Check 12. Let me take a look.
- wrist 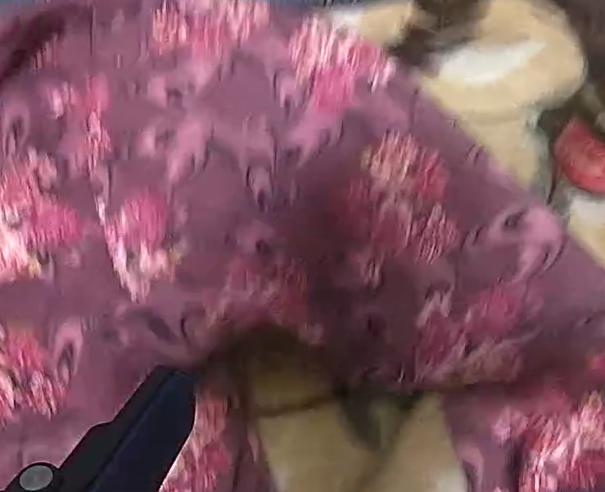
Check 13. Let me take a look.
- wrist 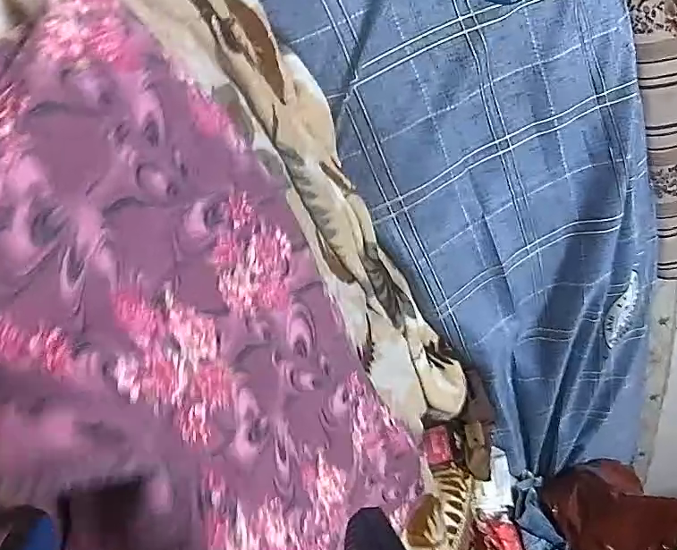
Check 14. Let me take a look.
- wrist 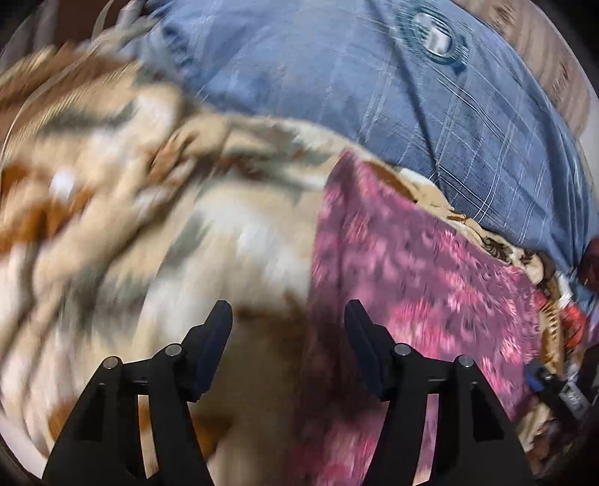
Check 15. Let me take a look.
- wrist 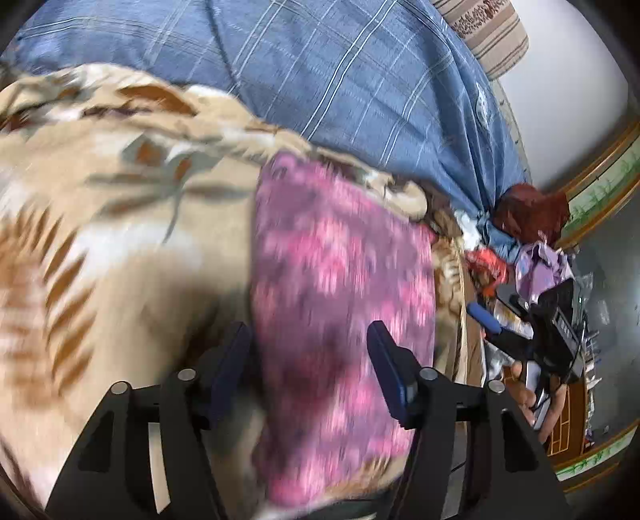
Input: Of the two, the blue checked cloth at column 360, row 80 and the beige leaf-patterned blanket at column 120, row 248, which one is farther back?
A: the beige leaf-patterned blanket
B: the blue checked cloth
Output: B
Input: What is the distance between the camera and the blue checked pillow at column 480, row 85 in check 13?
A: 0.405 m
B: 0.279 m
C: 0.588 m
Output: C
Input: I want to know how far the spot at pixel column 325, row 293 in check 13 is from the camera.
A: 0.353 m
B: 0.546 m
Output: A
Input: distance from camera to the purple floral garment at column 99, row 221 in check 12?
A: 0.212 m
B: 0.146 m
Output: A
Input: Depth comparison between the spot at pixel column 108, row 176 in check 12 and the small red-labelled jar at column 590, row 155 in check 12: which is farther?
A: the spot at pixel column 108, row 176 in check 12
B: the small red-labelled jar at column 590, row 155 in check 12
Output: B
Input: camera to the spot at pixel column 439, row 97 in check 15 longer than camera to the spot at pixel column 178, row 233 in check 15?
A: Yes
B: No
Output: A
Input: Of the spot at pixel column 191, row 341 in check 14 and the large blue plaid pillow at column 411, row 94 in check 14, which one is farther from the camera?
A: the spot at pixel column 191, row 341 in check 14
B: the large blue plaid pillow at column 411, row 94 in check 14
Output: B
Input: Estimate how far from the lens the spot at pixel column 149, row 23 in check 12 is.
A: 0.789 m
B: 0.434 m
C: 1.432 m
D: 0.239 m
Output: D
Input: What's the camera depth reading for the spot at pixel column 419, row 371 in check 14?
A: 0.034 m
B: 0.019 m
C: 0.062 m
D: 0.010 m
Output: C
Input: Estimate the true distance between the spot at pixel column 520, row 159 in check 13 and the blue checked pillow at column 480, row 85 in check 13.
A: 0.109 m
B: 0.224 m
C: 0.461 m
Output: A
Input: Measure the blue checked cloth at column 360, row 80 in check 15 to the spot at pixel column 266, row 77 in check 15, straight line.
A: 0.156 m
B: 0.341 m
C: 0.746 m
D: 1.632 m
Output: A
